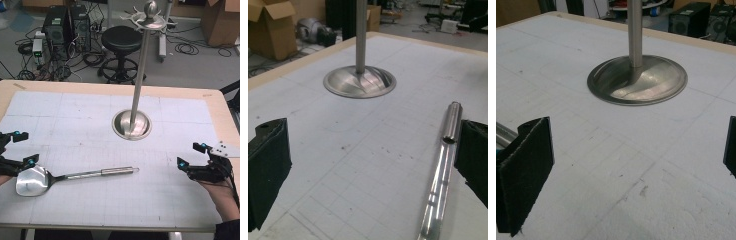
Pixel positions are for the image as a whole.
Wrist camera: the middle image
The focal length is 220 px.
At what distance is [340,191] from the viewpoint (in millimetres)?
233

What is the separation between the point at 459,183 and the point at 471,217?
1.59 inches

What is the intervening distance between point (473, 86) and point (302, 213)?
39.9cm

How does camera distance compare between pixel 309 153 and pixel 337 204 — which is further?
pixel 309 153

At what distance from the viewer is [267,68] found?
198.2 cm

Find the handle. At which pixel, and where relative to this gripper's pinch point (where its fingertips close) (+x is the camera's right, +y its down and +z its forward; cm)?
[444, 165], offset (9.2, 4.8, 15.9)

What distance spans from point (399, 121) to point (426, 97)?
0.314 ft

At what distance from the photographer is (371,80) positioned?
0.436 metres

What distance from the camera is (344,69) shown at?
472 mm

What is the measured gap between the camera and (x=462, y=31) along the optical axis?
3.376 m

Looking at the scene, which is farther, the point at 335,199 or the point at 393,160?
the point at 393,160

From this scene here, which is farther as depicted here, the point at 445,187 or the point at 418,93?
the point at 418,93

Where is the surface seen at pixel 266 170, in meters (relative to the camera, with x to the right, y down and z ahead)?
(-0.036, 0.018, 0.074)

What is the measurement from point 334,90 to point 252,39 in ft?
7.336

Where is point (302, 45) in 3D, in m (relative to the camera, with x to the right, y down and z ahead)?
(-0.751, -0.854, 2.431)

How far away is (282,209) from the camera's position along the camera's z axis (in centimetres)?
21.1

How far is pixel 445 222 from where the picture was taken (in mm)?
213

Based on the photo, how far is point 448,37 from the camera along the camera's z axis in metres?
3.105
